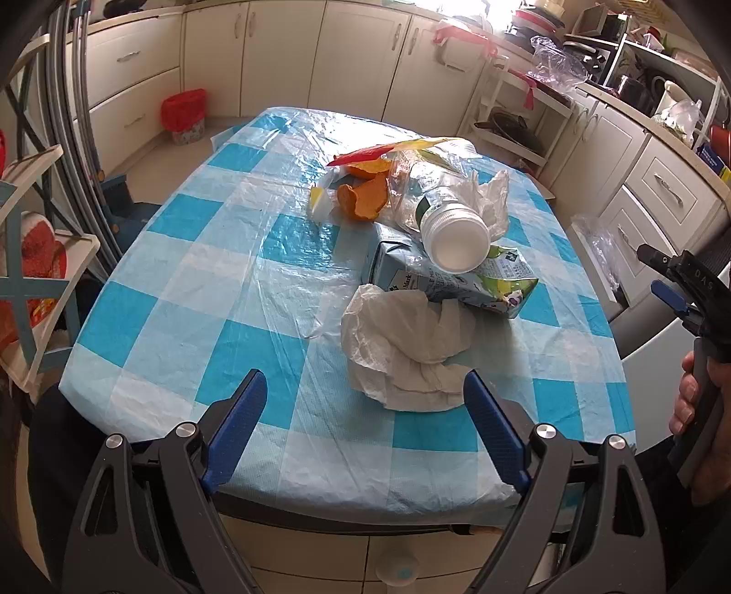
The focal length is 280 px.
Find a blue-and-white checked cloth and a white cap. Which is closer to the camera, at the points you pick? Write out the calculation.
Blue-and-white checked cloth: pixel (192, 274), depth ≈ 17.5 cm
White cap: pixel (452, 233), depth ≈ 15.1 cm
Compare the depths: 15.1 < 17.5
Answer: white cap
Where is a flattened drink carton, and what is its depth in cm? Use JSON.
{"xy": [462, 283], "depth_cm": 16.5}
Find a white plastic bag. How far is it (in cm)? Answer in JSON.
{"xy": [496, 197], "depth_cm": 17.3}
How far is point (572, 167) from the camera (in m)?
0.792
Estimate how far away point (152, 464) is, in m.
0.052
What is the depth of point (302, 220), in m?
0.233
